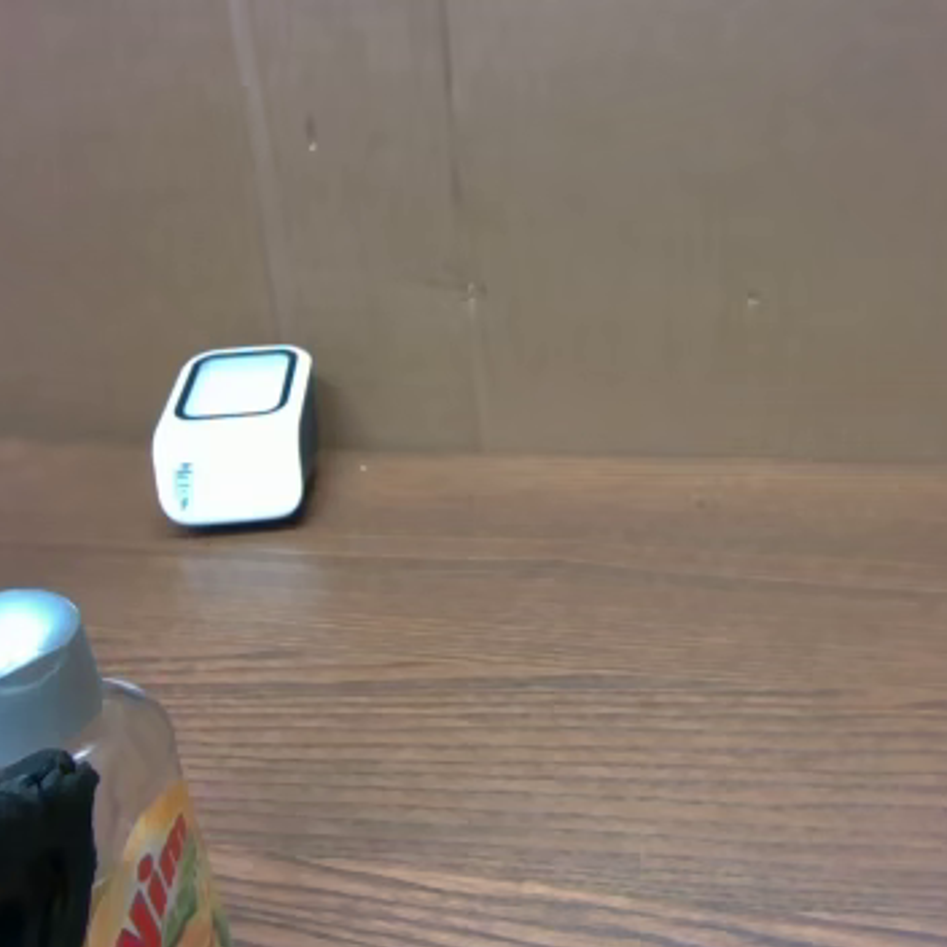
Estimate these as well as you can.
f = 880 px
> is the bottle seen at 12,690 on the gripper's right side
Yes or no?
No
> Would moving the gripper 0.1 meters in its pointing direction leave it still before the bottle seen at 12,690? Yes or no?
No
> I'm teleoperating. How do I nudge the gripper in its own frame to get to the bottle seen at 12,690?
Left by 0.103 meters; down by 0.034 meters; forward by 0.062 meters
